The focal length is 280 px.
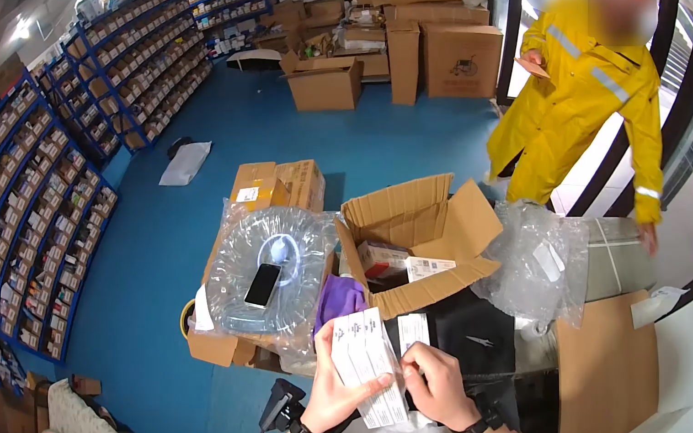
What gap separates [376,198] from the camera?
0.62 metres

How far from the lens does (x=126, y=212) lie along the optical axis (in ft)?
6.57

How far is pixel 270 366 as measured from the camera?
3.325 feet

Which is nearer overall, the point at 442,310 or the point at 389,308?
the point at 389,308

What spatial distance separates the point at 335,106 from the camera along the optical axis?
8.136 feet

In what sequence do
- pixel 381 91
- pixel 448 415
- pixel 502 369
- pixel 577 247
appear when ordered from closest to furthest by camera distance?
pixel 448 415
pixel 502 369
pixel 577 247
pixel 381 91

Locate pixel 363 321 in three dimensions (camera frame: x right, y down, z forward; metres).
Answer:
(0.019, 0.119, 0.305)

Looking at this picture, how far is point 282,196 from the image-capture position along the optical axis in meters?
1.30

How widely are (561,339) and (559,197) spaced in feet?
4.79

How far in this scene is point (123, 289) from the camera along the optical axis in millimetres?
1548

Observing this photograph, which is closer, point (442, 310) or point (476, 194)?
point (476, 194)

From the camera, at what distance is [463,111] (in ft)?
7.49

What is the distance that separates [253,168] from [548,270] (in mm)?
1489

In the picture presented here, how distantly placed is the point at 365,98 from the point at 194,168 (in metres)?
1.72

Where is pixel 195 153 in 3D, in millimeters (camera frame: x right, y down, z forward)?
(-1376, -576, 2262)

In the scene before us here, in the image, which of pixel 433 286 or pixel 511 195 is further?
pixel 511 195

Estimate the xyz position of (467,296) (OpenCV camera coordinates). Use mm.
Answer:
(330, 220, 695)

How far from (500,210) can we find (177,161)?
8.138 ft

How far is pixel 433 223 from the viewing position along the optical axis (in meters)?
0.75

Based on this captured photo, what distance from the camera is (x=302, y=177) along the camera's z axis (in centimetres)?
143.4

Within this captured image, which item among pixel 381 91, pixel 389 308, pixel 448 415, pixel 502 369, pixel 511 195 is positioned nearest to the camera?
pixel 448 415

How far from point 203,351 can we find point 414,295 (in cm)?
84.4

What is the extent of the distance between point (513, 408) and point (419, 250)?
1.927 feet
